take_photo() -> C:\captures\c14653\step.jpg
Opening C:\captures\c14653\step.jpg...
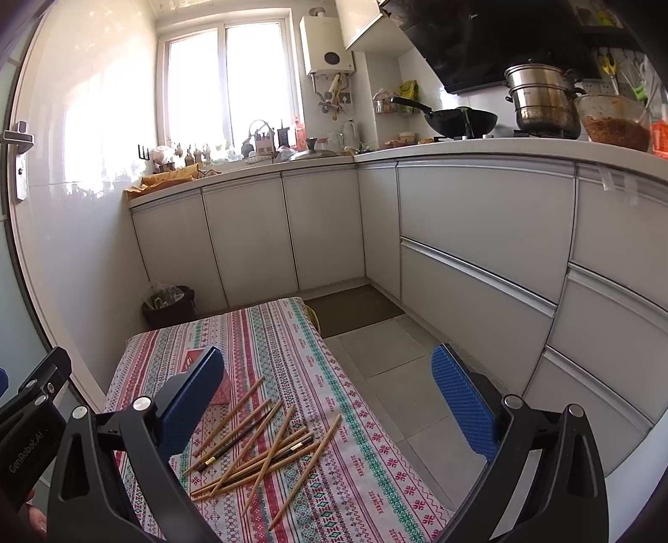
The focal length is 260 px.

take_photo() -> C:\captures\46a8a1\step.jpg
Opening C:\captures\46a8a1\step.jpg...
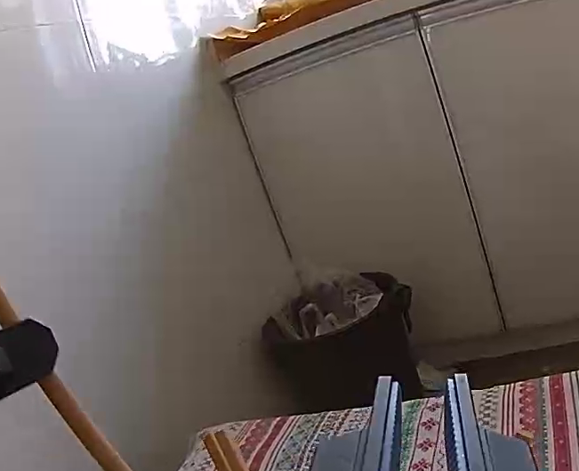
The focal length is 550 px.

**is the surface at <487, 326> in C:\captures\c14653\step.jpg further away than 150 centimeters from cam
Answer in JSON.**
{"result": false}

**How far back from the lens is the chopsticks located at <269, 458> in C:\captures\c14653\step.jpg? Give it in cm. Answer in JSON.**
{"result_cm": 31.7}

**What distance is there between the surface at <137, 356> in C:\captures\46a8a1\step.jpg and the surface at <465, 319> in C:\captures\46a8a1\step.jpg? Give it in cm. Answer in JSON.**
{"result_cm": 66.0}

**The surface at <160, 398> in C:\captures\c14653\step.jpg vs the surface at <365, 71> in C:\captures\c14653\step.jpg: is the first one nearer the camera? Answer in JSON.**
{"result": true}

